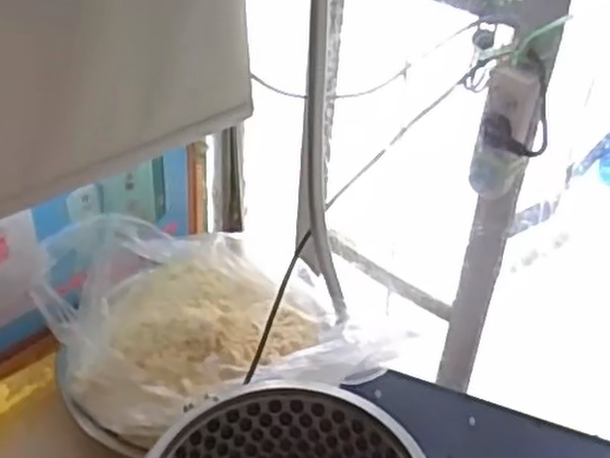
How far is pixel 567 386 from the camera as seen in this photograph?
2422mm

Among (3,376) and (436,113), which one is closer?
(3,376)

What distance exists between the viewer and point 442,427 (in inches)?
44.27

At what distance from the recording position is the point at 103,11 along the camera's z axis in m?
0.92

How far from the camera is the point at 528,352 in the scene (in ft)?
8.21

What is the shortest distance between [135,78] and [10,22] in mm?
159

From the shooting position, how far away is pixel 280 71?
1176 millimetres

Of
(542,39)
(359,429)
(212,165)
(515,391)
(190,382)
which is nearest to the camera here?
(359,429)

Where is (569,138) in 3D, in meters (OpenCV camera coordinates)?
(0.785, -0.270, 2.321)

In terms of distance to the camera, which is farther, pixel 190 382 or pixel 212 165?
pixel 212 165

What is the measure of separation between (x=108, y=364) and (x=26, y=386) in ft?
0.99

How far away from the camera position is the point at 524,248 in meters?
2.48

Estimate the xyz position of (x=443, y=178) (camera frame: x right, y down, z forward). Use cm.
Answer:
(28.3, -10.3, 159.9)

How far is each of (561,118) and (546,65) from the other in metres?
1.53

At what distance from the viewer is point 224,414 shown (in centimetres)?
67.3

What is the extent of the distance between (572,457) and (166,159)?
73.5 cm

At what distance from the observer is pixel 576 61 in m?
2.24

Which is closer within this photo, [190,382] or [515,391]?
[190,382]

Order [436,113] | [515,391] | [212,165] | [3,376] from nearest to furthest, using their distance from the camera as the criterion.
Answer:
1. [3,376]
2. [212,165]
3. [436,113]
4. [515,391]

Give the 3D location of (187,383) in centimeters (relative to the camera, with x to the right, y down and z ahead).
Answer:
(-15.0, 19.7, 100.6)

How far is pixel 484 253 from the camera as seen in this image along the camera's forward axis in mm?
1009

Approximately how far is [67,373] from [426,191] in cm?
85.9

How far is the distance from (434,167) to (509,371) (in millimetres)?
1151
